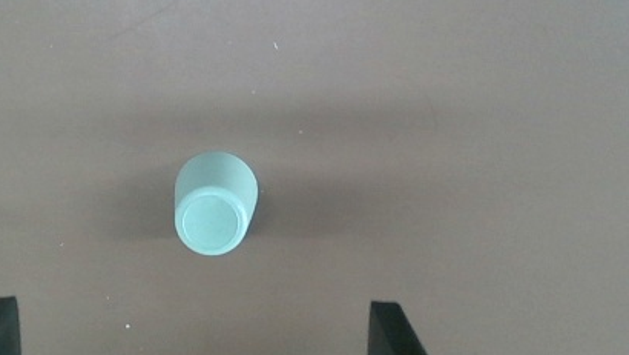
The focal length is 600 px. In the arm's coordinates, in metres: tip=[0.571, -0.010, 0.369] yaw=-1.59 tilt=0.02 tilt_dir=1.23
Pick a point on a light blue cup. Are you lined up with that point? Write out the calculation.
Light blue cup: at (217, 189)
Where the gripper would land: (232, 120)
Error right in the image ~ -0.010 m
Error up in the image ~ -0.041 m
Image right, in the arm's axes = (cos(yaw), sin(yaw)) = (cos(-1.59), sin(-1.59)) = (-0.019, -1.000)
Image up, in the arm's axes = (-sin(yaw), cos(yaw)) = (1.000, -0.019)
Move = error right * image right + error up * image up = -0.010 * (-0.019, -1.000) + (-0.041) * (1.000, -0.019) = (-0.041, 0.011) m
New position = tip + move = (0.571, -0.010) + (-0.041, 0.011) = (0.530, 0.001) m
Distance to move = sqrt((-0.041)**2 + 0.011**2) = 0.042 m
Lined up (within 0.02 m)? 0.042 >= 0.02, so no
